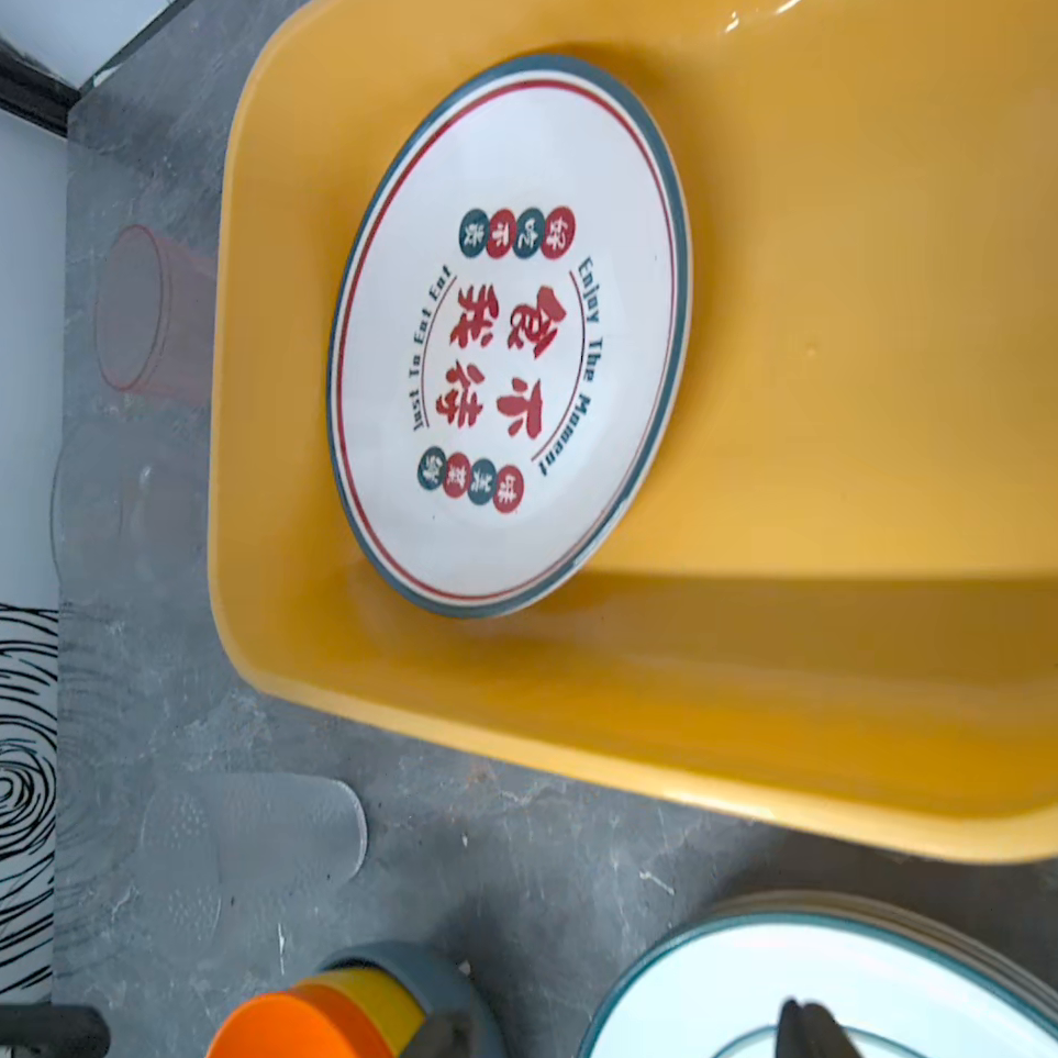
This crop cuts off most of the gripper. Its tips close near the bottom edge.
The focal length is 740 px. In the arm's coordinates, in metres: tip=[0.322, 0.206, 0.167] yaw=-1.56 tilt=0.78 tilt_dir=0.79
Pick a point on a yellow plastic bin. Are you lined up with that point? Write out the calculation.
Yellow plastic bin: at (913, 621)
Spot straight below the gripper: (910, 824)
Offset right in the picture ≈ 0.004 m
Offset up in the picture ≈ 0.057 m
Picture right, in the arm's axes = (cos(yaw), sin(yaw)) = (cos(-1.56), sin(-1.56)) = (0.011, -1.000)
Picture up, in the arm's axes = (-sin(yaw), cos(yaw)) = (1.000, 0.011)
Move = offset right × picture right + offset up × picture up = 0.004 × (0.011, -1.000) + 0.057 × (1.000, 0.011) = (0.057, -0.003) m
Goal = tip + move = (0.322, 0.206) + (0.057, -0.003) = (0.379, 0.203) m
Distance to move = √(0.057² + (-0.003)²) = 0.057 m
Lined up (within 0.02 m)? 0.057 ≥ 0.02, so no
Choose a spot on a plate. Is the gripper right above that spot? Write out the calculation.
Plate: at (510, 329)
Spot straight below the gripper: (910, 824)
Offset right in the picture ≈ -0.144 m
Offset up in the picture ≈ 0.172 m
Picture right, in the arm's axes = (cos(yaw), sin(yaw)) = (cos(-1.56), sin(-1.56)) = (0.011, -1.000)
Picture up, in the arm's axes = (-sin(yaw), cos(yaw)) = (1.000, 0.011)
Move = offset right × picture right + offset up × picture up = -0.144 × (0.011, -1.000) + 0.172 × (1.000, 0.011) = (0.170, 0.146) m
Goal = tip + move = (0.322, 0.206) + (0.170, 0.146) = (0.492, 0.352) m
Distance to move = √(0.170² + 0.146²) = 0.224 m
Lined up (within 0.02 m)? 0.224 ≥ 0.02, so no
